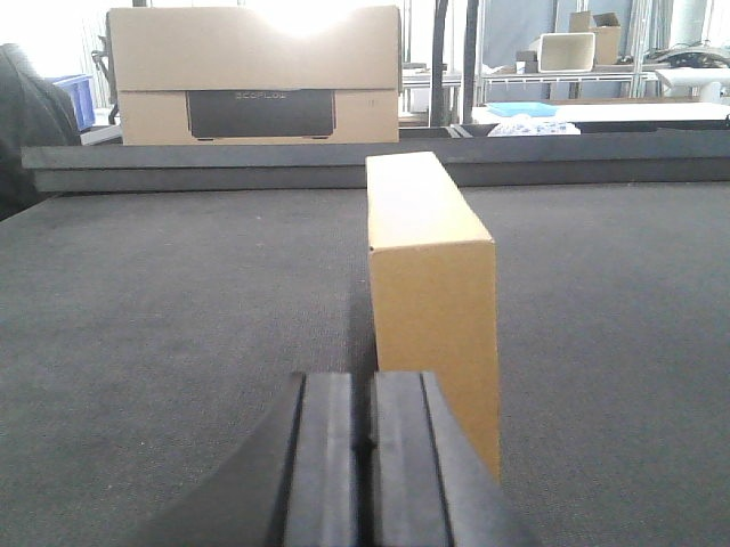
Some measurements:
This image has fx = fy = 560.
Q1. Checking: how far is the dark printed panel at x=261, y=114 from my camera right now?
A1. 37.4 inches

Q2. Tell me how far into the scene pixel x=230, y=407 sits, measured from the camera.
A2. 15.2 inches

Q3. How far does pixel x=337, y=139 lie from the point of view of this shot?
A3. 37.9 inches

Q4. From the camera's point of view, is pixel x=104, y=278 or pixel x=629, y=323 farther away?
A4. Pixel x=104, y=278

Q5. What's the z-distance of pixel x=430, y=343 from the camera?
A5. 9.4 inches

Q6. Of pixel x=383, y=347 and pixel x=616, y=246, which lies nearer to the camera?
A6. Pixel x=383, y=347

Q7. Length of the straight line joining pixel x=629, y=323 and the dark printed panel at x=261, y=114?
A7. 26.3 inches

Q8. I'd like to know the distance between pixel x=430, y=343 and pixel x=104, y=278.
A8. 18.9 inches

